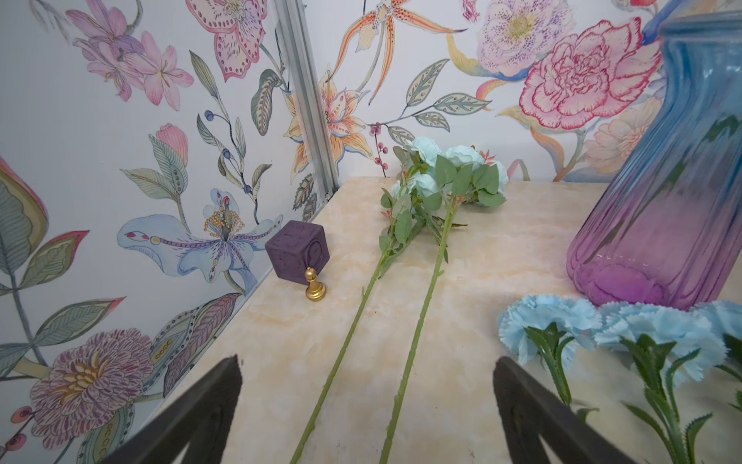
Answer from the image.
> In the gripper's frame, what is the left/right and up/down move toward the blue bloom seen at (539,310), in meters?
0.136 m to the right / 0.060 m down
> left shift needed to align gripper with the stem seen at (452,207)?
no
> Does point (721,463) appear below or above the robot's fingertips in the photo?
below
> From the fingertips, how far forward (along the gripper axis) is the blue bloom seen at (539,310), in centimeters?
roughly 9.2 cm
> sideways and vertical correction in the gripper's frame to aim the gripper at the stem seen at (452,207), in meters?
0.113 m to the right / 0.047 m down
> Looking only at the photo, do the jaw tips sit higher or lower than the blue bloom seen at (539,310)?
lower
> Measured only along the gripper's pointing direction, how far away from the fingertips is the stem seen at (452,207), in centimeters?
roughly 25.9 cm
